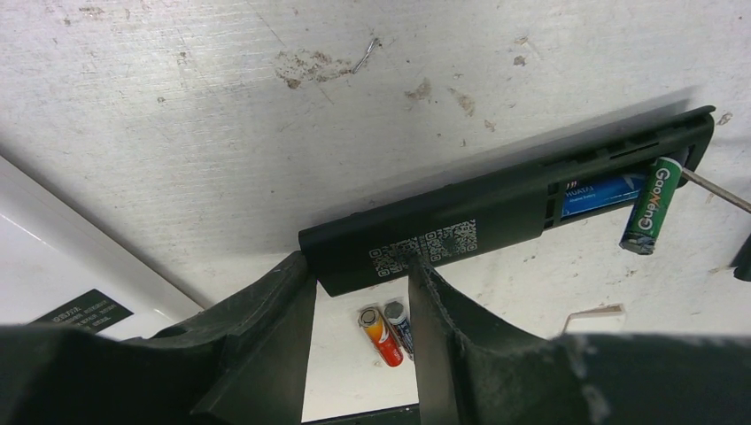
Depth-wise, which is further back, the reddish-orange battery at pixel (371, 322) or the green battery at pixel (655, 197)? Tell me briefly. Looks like the reddish-orange battery.
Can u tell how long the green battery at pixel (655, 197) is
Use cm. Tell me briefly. About 3.7 centimeters, I think.
